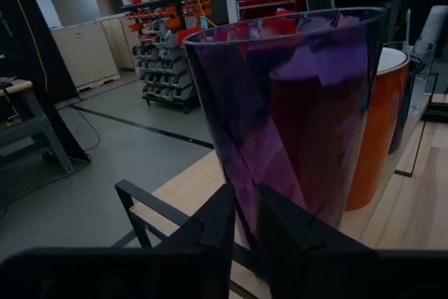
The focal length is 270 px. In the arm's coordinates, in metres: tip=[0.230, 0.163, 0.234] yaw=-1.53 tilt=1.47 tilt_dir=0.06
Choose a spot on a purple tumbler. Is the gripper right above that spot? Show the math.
Purple tumbler: at (289, 108)
Where the gripper would land: below the image
Offset right in the image ≈ 0.019 m
Offset up in the image ≈ 0.010 m
Image right, in the arm's axes = (cos(yaw), sin(yaw)) = (cos(-1.53), sin(-1.53)) = (0.041, -0.999)
Image up, in the arm's axes = (-sin(yaw), cos(yaw)) = (0.999, 0.041)
Move = offset right * image right + offset up * image up = 0.019 * (0.041, -0.999) + 0.010 * (0.999, 0.041) = (0.011, -0.019) m
Goal = tip + move = (0.230, 0.163) + (0.011, -0.019) = (0.241, 0.144) m
Length of the move = sqrt(0.011^2 + (-0.019)^2) = 0.022 m
Lined up (within 0.02 m)? 0.022 >= 0.02, so no
